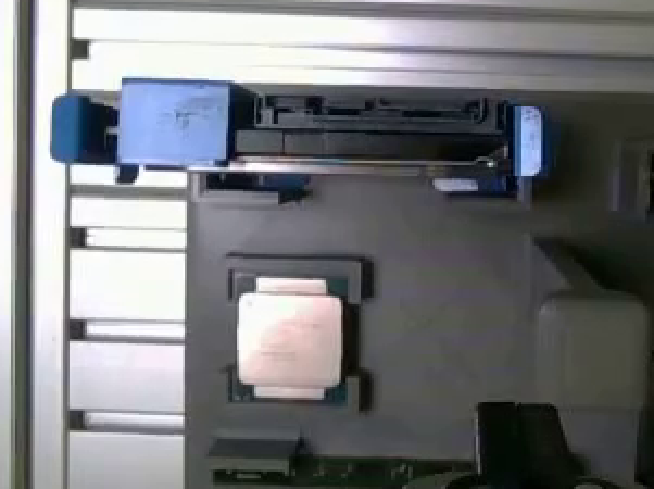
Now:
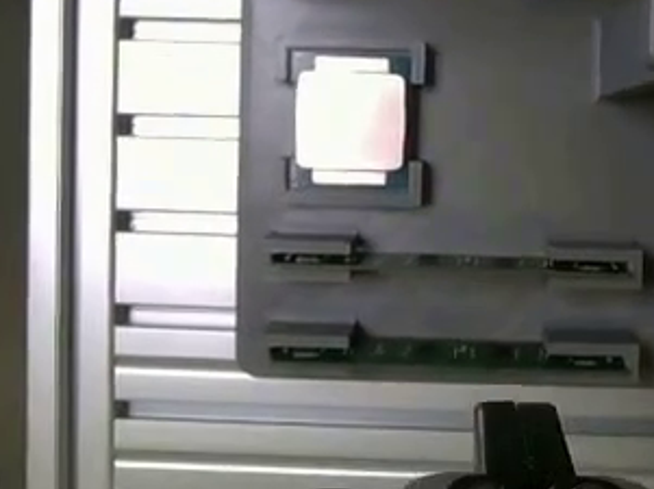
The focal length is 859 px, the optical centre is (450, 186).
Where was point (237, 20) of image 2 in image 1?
[184, 229]
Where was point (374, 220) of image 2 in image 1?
[314, 420]
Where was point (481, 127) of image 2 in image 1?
[417, 338]
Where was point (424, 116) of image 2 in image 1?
[363, 327]
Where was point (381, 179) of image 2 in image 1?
[320, 394]
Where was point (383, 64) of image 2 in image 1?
[321, 285]
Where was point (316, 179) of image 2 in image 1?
[257, 393]
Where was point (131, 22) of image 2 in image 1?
[82, 229]
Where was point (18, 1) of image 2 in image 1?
hidden
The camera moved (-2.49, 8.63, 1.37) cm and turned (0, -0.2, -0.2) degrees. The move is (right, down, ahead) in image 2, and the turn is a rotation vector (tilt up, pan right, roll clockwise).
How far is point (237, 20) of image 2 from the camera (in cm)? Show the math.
In image 1: (184, 229)
Lens distortion: small
Corrected for the turn = (184, 229) rotated by (0, 0.2, 0.2) degrees = (187, 228)
Parallax in y = 228 − 20 = 208 px
Pixels from centre = 228 − 186 = 42 px
Depth = (focal length × move down − pixels from centre × move ahead) ÷ parallax = (859 × 8.63 − 42 × 1.37) ÷ 208 = (7413.17 − 57.54) ÷ 208 = 7355.63 ÷ 208 = 35.4 cm
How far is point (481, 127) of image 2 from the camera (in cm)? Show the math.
In image 1: (417, 338)
Lens distortion: small
Corrected for the turn = (417, 338) rotated by (0, 0.2, 0.2) degrees = (419, 338)
Parallax in y = 338 − 127 = 211 px
Pixels from centre = 338 − 186 = 152 px
Depth = (focal length × move down − pixels from centre × move ahead) ÷ parallax = (859 × 8.63 − 152 × 1.37) ÷ 211 = (7413.17 − 208.24) ÷ 211 = 7204.93 ÷ 211 = 34.1 cm
